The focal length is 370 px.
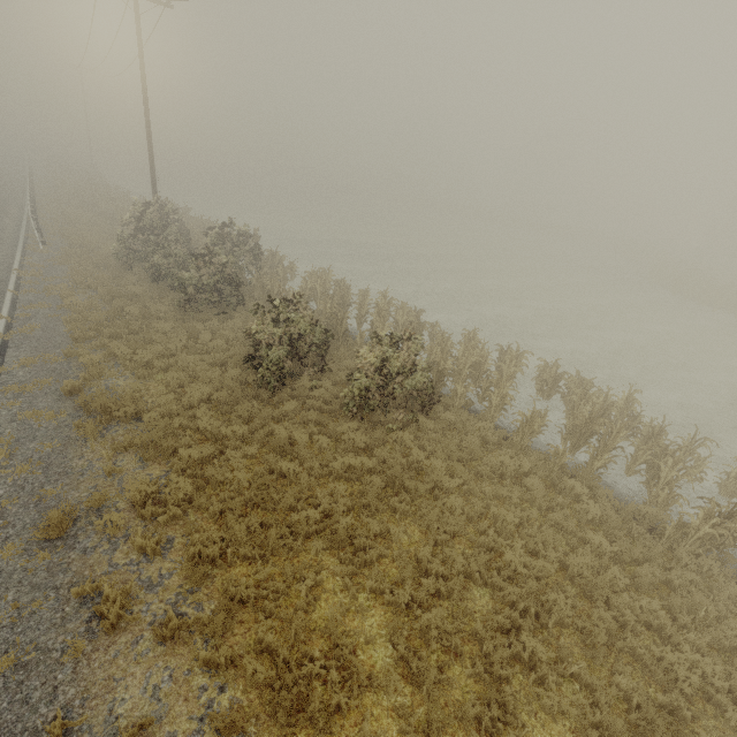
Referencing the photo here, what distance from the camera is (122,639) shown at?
18.7ft

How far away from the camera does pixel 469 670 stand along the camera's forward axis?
19.5 ft

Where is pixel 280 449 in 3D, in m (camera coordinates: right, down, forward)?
(-2.27, 2.09, 9.48)

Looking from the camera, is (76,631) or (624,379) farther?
(624,379)

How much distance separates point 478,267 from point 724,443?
24.0 meters

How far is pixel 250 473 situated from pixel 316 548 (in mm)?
2229

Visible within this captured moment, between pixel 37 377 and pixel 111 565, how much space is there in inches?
301

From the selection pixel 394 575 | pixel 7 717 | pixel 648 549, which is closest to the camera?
pixel 7 717

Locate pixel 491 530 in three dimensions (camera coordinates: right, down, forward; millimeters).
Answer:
(2738, 3612, 8227)

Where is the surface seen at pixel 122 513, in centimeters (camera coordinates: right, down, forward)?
(-471, 277, 707)

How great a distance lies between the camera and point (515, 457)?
1015 centimetres

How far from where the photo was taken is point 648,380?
1761 cm

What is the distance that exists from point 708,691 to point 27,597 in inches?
448

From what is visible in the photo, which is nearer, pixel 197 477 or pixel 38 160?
pixel 197 477

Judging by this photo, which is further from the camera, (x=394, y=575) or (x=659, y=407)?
(x=659, y=407)

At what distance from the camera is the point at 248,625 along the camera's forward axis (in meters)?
6.24

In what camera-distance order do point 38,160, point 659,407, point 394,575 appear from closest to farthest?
point 394,575
point 659,407
point 38,160

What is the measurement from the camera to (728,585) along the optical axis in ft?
26.8

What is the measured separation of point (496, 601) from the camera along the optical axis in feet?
23.6

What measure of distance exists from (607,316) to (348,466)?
81.9ft

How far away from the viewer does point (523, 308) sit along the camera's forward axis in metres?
25.0

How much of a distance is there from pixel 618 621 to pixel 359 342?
11.1 m
